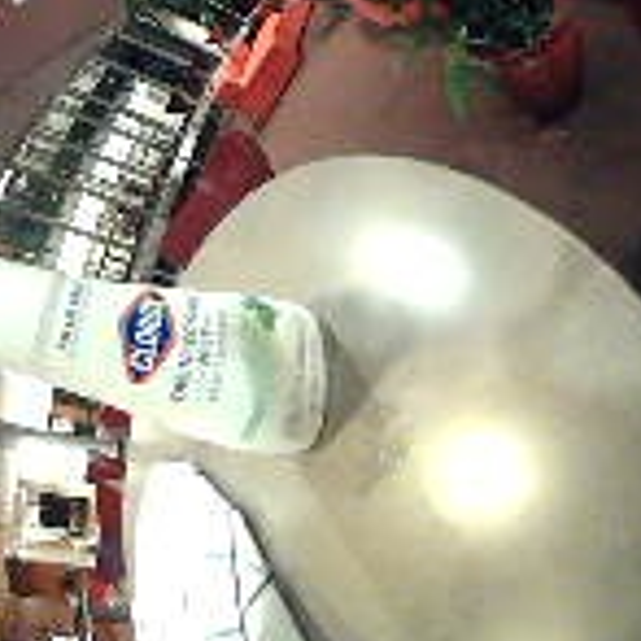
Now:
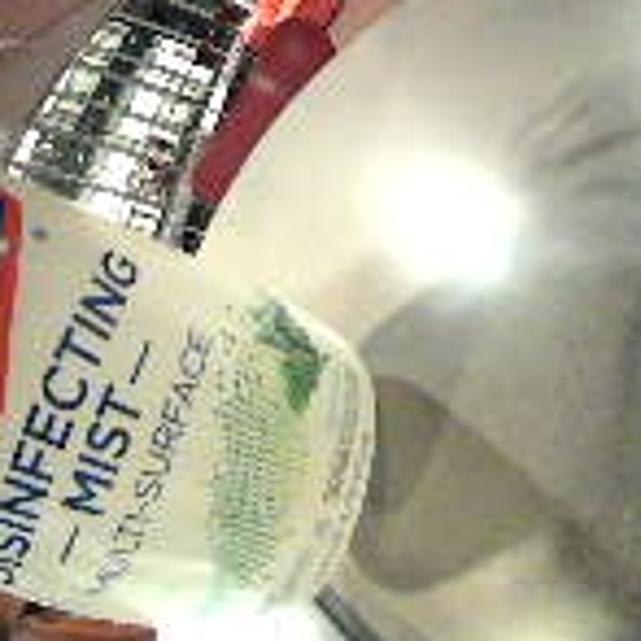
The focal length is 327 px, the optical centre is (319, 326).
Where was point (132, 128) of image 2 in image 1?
[105, 171]
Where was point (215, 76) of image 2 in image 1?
[186, 123]
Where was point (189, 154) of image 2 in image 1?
[159, 202]
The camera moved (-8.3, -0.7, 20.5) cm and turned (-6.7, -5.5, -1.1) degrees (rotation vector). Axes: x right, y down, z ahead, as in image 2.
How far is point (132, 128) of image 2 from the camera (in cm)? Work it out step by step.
Match in image 1: (105, 171)
Lens distortion: too large to triangulate
Depth ≈ 373.3 cm
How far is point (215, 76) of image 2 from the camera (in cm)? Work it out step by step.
Match in image 1: (186, 123)
Lens distortion: too large to triangulate
Depth ≈ 437.7 cm
